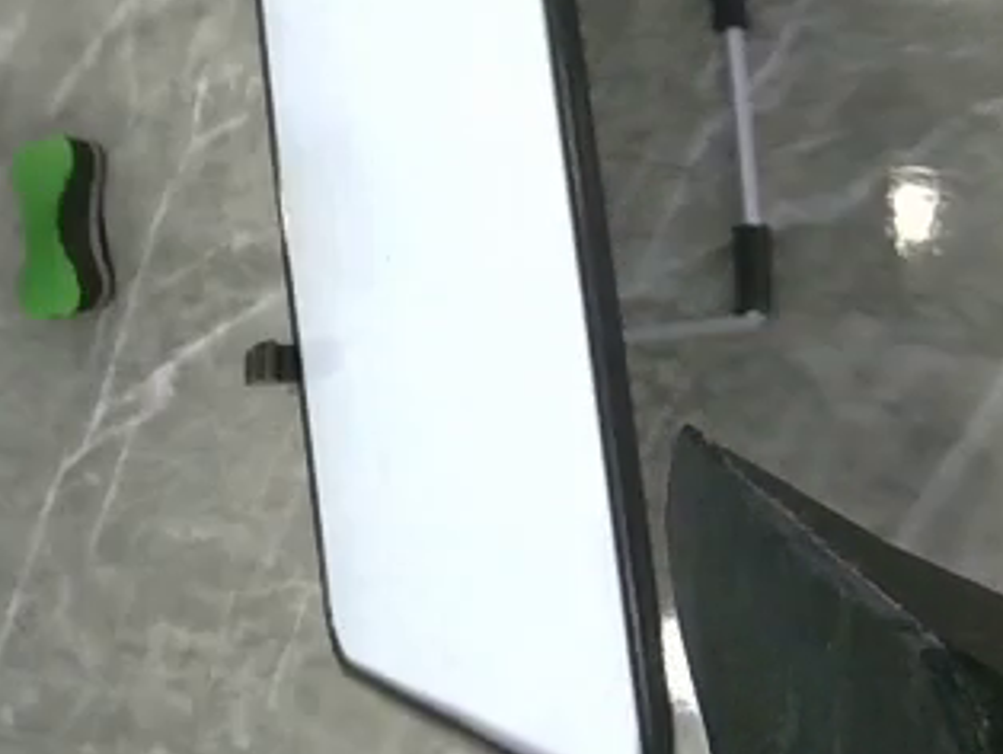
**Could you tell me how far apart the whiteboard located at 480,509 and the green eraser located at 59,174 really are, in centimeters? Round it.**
Close to 28 cm.

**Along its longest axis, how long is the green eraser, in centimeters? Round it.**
7 cm or so.

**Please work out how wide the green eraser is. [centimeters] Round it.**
Roughly 3 cm.

